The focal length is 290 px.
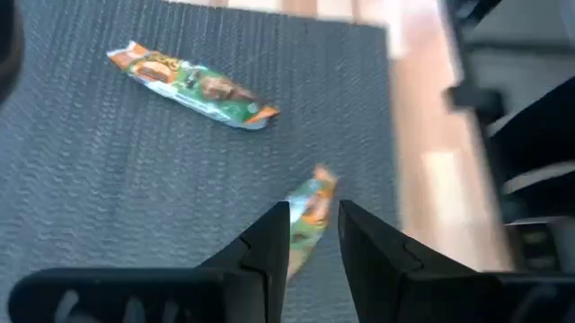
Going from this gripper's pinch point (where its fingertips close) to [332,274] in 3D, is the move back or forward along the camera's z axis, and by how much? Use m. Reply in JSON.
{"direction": "forward", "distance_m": 0.115}

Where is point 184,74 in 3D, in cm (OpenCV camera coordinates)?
(-8.7, -7.5, 23.9)

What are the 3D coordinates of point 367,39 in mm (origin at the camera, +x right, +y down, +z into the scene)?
(79, -127, 294)

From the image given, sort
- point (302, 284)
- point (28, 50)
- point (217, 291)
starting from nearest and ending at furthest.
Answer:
1. point (217, 291)
2. point (302, 284)
3. point (28, 50)

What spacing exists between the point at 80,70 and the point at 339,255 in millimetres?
265

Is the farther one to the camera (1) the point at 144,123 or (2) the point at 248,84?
(2) the point at 248,84

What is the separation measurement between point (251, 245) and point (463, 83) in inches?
11.63

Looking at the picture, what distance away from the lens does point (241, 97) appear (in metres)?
0.239

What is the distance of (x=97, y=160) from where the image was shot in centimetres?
22.6

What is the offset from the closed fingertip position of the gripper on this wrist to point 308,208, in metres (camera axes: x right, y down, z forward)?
(0.004, 0.014, 0.112)

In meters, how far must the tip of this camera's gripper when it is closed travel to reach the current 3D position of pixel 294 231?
0.111

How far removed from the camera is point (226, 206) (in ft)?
0.751

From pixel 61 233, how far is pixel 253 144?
0.155m

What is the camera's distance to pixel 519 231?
0.229 metres

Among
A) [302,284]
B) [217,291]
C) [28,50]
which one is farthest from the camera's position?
[28,50]

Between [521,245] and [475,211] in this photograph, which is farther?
[475,211]

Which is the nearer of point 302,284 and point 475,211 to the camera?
point 302,284

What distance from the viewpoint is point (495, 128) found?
0.286m

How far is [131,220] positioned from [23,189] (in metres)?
0.082

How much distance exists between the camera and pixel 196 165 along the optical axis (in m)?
0.235

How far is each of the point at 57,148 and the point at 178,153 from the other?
0.092 m

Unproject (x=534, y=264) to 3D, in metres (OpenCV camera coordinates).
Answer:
(0.184, 0.075, 0.217)

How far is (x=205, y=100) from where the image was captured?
23.8 cm

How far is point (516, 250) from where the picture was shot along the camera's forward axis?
9.08 inches

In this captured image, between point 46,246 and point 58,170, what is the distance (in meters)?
0.056

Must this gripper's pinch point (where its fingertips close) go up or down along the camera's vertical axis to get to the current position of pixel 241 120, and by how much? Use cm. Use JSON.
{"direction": "up", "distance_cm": 5.4}

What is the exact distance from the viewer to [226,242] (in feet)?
0.726
